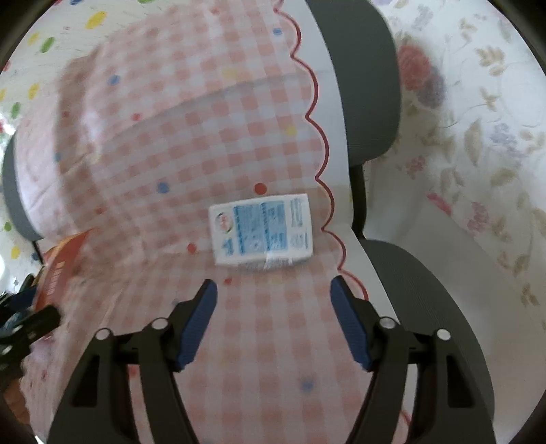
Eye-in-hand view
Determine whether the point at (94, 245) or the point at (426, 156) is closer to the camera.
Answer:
The point at (94, 245).
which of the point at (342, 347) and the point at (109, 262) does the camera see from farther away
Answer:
The point at (109, 262).
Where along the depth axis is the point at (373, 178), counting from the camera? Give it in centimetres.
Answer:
55.2 centimeters.
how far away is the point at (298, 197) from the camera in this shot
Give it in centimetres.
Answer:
21.4 centimeters.
